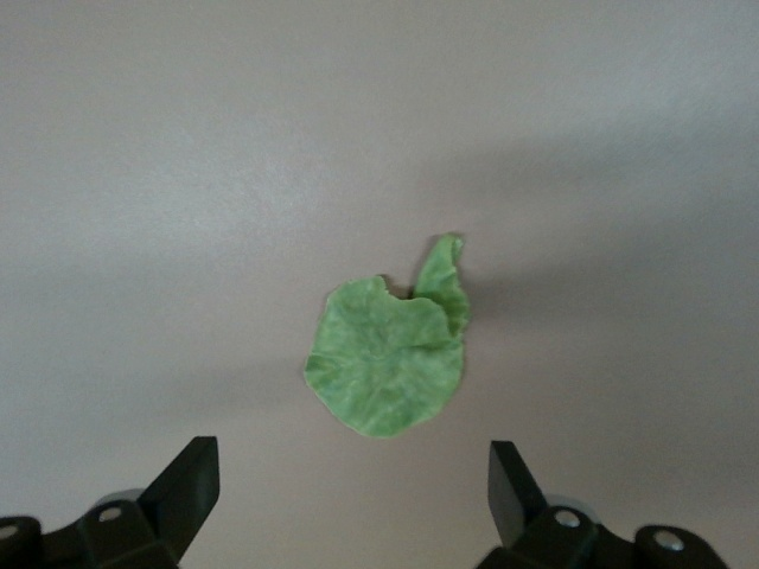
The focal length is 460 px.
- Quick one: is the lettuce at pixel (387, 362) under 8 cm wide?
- No
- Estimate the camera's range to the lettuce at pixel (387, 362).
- 31.9 cm
